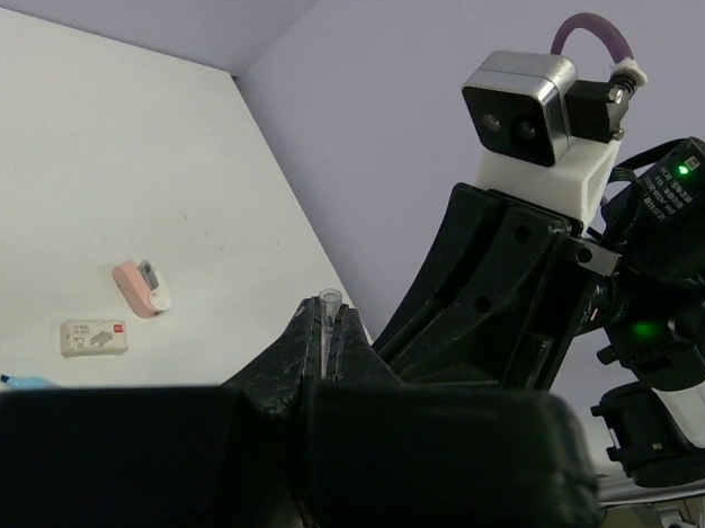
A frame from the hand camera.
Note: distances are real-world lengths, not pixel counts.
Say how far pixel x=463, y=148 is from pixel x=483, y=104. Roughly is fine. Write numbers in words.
Fifty-nine centimetres.
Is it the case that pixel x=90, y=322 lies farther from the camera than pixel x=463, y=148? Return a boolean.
False
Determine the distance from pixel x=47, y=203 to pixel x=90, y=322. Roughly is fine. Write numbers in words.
Fourteen centimetres.
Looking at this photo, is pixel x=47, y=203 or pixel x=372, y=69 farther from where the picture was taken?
Pixel x=372, y=69.
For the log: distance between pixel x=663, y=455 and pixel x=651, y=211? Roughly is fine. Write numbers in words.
Thirty-four centimetres.
